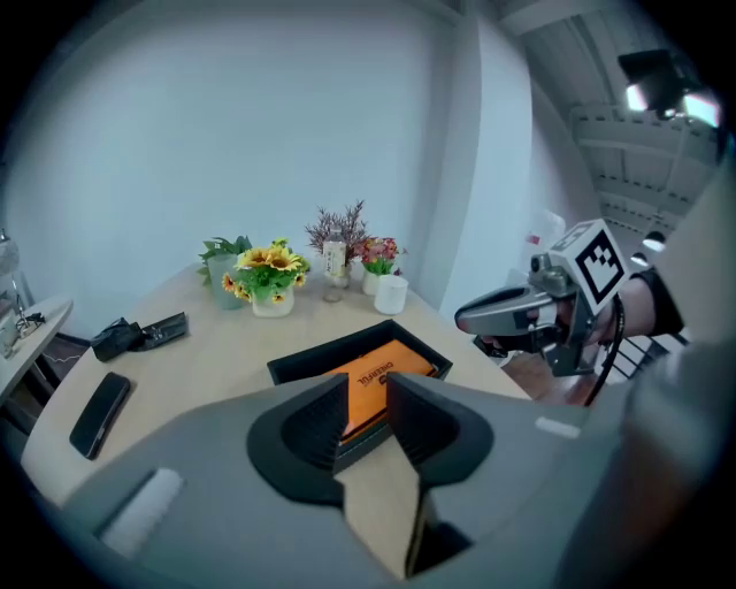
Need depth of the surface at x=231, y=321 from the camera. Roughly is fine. 0.36 metres.
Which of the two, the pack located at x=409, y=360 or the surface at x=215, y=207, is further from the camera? The surface at x=215, y=207.
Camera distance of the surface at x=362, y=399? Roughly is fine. 0.17 metres.
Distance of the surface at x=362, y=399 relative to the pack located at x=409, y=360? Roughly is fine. 0.09 metres.
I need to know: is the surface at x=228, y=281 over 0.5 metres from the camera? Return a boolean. False
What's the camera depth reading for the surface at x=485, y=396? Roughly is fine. 0.06 metres.
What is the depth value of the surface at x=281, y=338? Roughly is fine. 0.34 metres.
